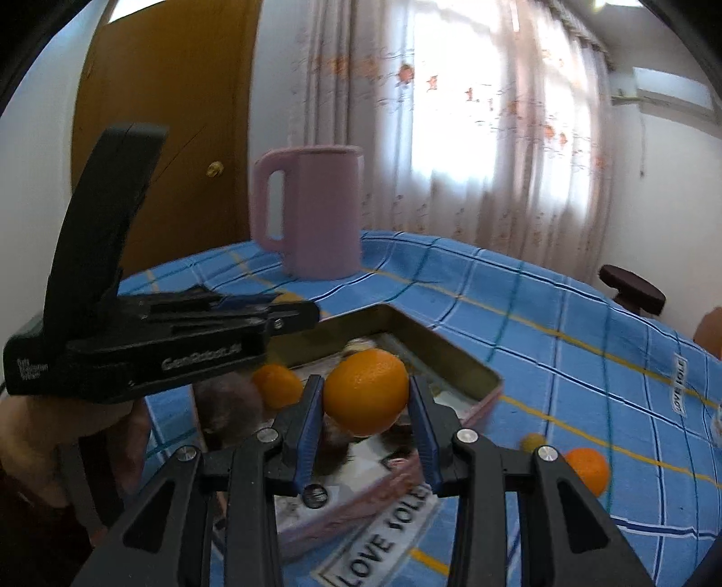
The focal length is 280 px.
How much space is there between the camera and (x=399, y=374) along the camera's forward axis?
11.2 centimetres

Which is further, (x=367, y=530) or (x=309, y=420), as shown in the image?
(x=367, y=530)

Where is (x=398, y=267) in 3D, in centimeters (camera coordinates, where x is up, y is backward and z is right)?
(7.4, -46.6, 5.8)

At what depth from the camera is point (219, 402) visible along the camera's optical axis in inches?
5.92

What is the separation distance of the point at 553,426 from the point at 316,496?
20.0 centimetres

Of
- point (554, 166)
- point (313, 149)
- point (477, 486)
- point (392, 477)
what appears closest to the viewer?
point (477, 486)

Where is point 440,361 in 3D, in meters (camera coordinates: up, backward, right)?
(-0.045, -0.237, 0.068)

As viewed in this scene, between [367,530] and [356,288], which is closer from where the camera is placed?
[367,530]

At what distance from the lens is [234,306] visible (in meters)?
0.161

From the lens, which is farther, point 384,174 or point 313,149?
point 384,174

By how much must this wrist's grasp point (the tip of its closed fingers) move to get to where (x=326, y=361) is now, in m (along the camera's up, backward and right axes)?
(-0.012, -0.132, -0.036)

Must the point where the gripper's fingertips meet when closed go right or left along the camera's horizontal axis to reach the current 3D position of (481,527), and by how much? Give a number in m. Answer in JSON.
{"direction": "right", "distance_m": 0.024}

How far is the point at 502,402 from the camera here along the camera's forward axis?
0.708ft

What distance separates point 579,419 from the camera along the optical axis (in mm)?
187

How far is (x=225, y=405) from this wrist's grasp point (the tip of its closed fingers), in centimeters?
9.4

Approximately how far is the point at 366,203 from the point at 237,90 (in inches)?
28.36

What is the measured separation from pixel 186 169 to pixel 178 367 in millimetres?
1074

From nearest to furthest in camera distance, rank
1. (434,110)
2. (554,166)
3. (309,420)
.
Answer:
(309,420) → (434,110) → (554,166)

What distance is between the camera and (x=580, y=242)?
5.031ft

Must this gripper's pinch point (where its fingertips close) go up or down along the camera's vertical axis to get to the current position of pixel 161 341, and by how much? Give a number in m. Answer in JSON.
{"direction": "up", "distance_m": 0.027}

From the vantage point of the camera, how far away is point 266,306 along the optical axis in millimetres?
140

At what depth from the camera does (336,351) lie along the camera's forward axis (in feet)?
0.895

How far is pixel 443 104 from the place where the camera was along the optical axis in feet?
3.032

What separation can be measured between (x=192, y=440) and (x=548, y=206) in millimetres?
1882

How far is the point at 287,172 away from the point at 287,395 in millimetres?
331

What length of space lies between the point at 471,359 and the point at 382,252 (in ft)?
1.093

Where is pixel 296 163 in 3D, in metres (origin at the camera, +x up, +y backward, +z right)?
(0.217, -0.359, -0.099)
